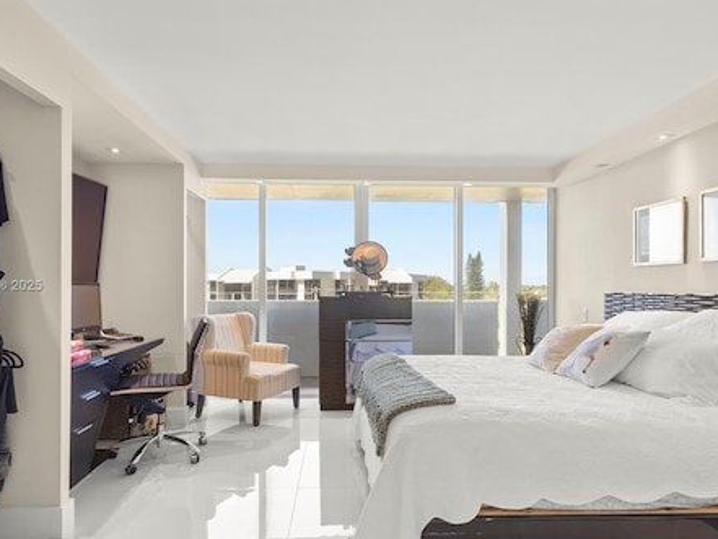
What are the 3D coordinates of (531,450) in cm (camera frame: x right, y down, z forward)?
(71, 74, 220)

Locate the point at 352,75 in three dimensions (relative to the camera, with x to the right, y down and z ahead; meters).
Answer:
(-0.04, -1.17, 3.30)

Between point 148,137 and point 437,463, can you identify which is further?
point 148,137

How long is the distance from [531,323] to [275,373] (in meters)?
2.97

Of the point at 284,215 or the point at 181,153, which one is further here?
the point at 284,215

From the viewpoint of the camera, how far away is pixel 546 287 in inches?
251

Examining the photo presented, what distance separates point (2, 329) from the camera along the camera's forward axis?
2.65 metres

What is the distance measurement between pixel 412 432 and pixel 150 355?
3447 millimetres

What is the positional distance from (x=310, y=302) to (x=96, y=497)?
3.61 meters

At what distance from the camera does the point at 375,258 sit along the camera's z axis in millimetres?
5907

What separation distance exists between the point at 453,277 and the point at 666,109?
295cm

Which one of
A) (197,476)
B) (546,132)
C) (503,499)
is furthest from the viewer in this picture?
(546,132)

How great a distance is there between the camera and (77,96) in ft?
10.5

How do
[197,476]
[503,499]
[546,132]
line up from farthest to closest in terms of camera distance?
[546,132], [197,476], [503,499]

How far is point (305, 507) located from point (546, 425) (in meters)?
1.54

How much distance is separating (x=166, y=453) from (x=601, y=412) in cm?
314

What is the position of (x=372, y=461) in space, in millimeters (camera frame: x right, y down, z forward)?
(75, 1107, 3074)

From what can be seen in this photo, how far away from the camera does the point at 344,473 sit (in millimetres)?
3648

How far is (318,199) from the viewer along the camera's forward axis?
20.7 feet

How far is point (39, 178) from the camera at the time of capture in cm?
268

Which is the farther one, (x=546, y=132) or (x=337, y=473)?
(x=546, y=132)

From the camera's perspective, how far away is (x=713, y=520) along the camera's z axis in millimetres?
2232

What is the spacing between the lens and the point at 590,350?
321cm
